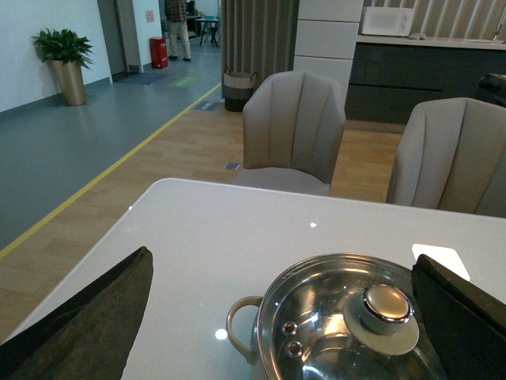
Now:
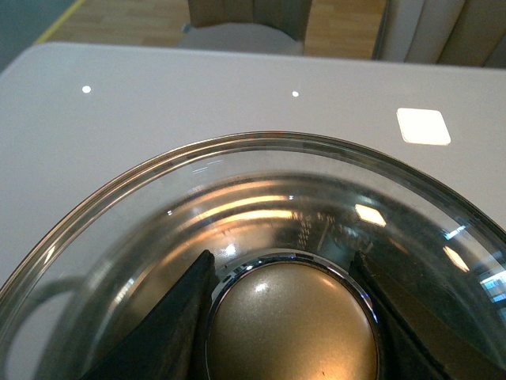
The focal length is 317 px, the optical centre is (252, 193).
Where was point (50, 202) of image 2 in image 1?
[184, 277]
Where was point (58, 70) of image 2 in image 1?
[178, 195]
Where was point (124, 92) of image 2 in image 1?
[223, 212]
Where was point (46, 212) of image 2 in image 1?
[182, 283]
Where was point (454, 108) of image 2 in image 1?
[449, 238]
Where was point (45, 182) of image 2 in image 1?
[179, 265]
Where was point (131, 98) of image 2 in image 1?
[228, 217]
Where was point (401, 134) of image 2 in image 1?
[413, 252]
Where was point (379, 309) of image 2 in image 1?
on the gripper
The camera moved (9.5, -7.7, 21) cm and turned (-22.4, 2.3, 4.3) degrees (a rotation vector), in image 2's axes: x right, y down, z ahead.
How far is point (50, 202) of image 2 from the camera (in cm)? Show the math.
In image 1: (184, 277)
Lens distortion: small
Without the rotation = (184, 277) rotated by (22.4, -2.3, -4.3) degrees = (174, 156)
Shift in x = 174 - 50 = 124 px
Pixels from centre = 174 - 252 = -78 px
Depth = (focal length * move right - pixels from centre * move ahead) / shift = (317 * 9.5 - (-78) * 21) / 124 = (3011.5 - (-1638)) / 124 = 4649.5 / 124 = 37.5 cm
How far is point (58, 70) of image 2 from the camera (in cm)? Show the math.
In image 1: (178, 195)
Lens distortion: small
Without the rotation = (178, 195) rotated by (22.4, -2.3, -4.3) degrees = (154, 71)
Shift in x = 154 - 58 = 96 px
Pixels from centre = 154 - 252 = -98 px
Depth = (focal length * move right - pixels from centre * move ahead) / shift = (317 * 9.5 - (-98) * 21) / 96 = (3011.5 - (-2058)) / 96 = 5069.5 / 96 = 52.8 cm
